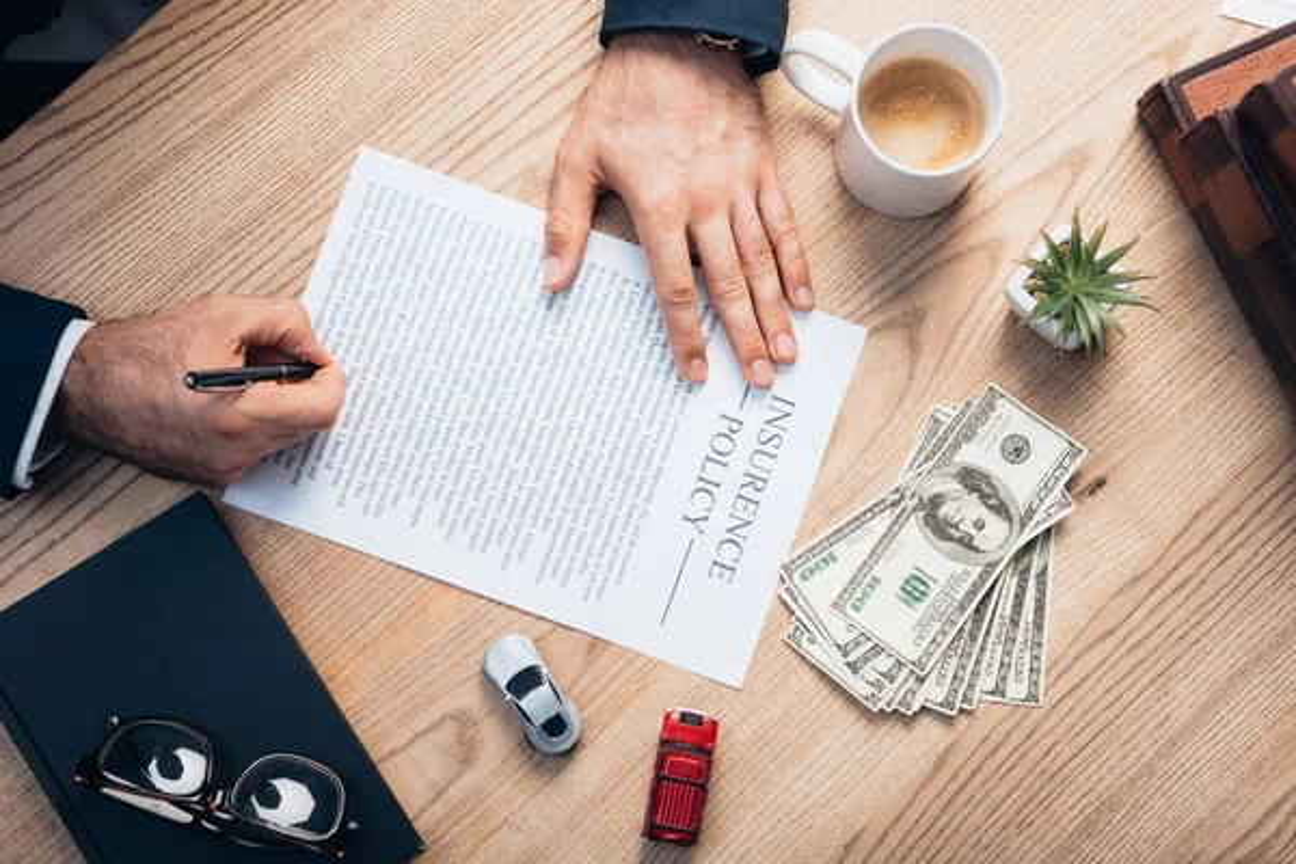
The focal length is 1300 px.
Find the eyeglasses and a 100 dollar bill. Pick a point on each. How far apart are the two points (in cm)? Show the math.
Eyeglasses: at (204, 806), depth ≈ 66.7 cm
100 dollar bill: at (957, 528), depth ≈ 71.1 cm
Difference across the image ≈ 42.2 cm
Depth difference = 71.1 − 66.7 = 4.4 cm
Total distance = √(difference across the image² + depth difference²) = √(42.2² + 4.4²) = 42.4 cm
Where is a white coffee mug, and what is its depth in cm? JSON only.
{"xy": [852, 137], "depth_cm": 67.1}
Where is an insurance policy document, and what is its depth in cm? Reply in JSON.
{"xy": [549, 426], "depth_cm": 71.0}
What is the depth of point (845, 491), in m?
0.712
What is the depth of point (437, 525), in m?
0.706
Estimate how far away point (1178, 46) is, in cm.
71.8
